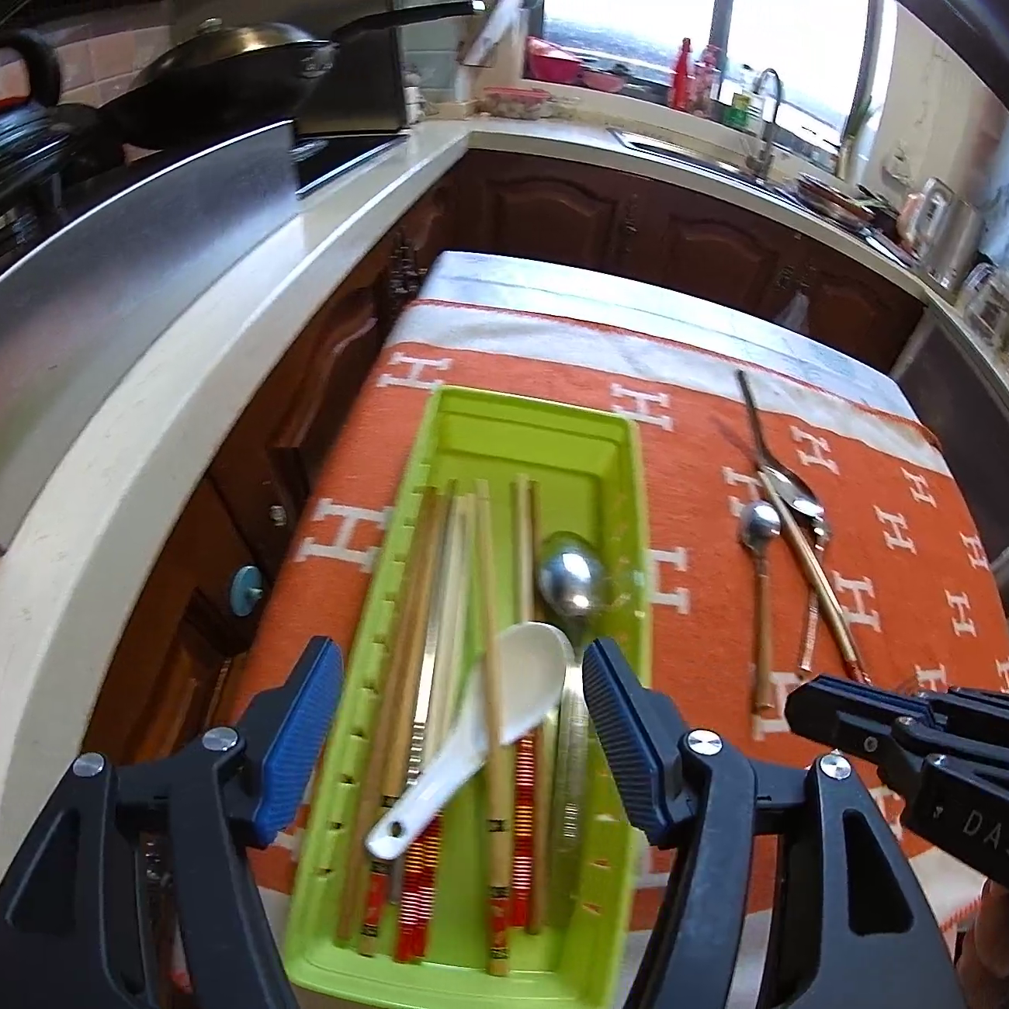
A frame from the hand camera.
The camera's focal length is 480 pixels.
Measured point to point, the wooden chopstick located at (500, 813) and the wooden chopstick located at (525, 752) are 31 mm apart.
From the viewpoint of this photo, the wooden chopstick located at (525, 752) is 192 mm away.
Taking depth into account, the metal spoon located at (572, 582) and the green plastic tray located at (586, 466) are 86 mm apart.
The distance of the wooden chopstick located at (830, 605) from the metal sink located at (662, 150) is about 1156 mm.
